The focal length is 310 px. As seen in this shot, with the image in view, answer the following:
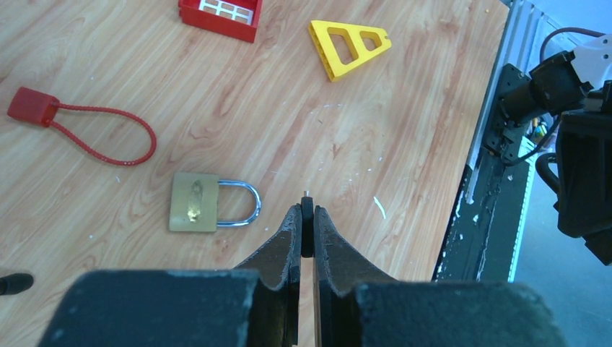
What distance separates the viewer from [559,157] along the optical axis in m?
0.19

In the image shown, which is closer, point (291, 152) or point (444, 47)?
point (291, 152)

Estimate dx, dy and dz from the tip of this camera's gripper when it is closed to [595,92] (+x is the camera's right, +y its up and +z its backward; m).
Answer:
(0.160, 0.065, -0.023)

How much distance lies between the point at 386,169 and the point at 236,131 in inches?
8.60

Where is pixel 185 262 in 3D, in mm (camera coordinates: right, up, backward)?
(-140, -95, -344)

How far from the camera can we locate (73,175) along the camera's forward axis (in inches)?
13.03

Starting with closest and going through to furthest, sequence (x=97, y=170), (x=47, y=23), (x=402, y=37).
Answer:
1. (x=97, y=170)
2. (x=47, y=23)
3. (x=402, y=37)

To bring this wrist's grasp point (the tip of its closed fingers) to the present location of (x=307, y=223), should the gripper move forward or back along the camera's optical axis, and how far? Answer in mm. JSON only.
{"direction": "back", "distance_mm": 25}

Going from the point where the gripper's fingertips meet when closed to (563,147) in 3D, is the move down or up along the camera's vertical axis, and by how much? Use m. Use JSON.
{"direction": "up", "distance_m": 0.035}

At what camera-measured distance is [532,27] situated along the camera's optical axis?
0.67 meters

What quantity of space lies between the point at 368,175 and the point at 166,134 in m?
0.27

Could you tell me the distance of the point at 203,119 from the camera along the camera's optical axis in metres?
0.39

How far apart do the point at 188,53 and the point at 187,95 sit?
2.34 inches

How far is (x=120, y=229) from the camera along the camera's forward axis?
0.33m

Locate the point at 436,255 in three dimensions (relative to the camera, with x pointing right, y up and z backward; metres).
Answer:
(0.179, -0.113, -0.446)

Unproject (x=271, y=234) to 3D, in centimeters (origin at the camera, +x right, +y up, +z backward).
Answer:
(-4.9, -7.1, -38.1)

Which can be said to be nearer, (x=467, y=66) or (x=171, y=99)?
(x=171, y=99)

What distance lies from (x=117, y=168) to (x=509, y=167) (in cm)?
58.8

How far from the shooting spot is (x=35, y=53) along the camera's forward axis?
0.35 m

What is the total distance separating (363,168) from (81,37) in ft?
1.28

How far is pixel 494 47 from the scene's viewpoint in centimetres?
60.8

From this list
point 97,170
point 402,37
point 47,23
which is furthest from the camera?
point 402,37

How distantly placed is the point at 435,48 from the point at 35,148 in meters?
0.60

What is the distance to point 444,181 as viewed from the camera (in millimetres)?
484

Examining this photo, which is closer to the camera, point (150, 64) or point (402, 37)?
point (150, 64)

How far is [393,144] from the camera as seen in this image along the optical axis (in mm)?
471

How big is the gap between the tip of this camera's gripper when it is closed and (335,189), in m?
0.28
